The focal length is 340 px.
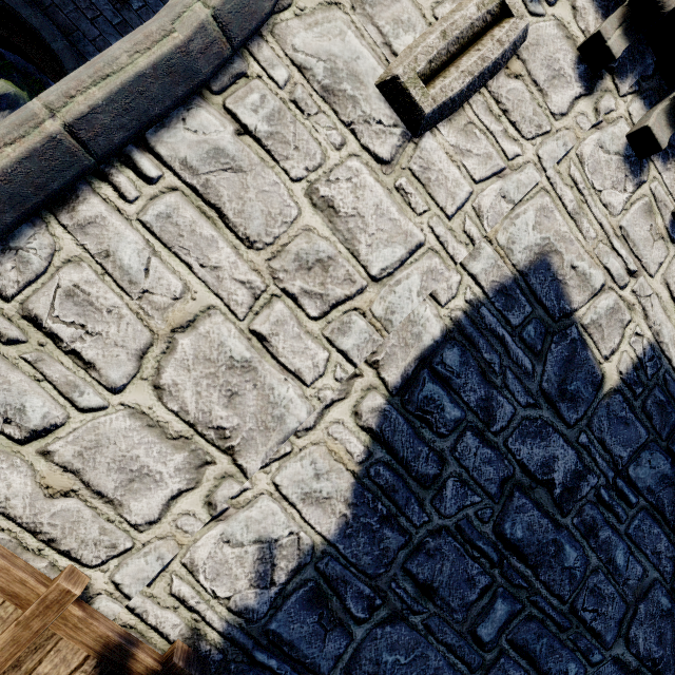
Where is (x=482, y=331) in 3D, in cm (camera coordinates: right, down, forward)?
(134, -5, 311)

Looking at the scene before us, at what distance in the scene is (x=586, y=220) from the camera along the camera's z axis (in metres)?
3.39

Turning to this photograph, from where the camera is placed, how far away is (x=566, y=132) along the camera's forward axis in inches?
128

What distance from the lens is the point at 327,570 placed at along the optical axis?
9.16 feet

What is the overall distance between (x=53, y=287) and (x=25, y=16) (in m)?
4.28

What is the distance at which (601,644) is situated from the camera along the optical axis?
362 centimetres

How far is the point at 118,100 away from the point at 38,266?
3.83 ft

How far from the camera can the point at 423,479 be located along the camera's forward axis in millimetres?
2998

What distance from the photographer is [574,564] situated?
11.4 ft

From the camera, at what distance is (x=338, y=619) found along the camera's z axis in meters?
2.83

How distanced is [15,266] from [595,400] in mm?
5030

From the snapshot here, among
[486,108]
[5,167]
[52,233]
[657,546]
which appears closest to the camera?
[5,167]

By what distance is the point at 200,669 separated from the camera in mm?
2383

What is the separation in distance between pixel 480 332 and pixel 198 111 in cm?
287

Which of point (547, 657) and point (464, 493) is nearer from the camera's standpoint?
point (464, 493)

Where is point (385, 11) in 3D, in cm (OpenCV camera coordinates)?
(39, -265, 274)

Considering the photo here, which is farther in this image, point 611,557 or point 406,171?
point 611,557

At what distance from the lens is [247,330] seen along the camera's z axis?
254cm

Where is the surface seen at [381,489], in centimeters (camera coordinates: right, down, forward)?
(38, 131, 289)

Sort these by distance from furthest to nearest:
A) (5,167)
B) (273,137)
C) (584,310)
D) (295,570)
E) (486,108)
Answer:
1. (584,310)
2. (486,108)
3. (295,570)
4. (273,137)
5. (5,167)

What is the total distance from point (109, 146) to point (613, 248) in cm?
454

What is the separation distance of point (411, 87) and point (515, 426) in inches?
122

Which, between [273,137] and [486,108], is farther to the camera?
[486,108]
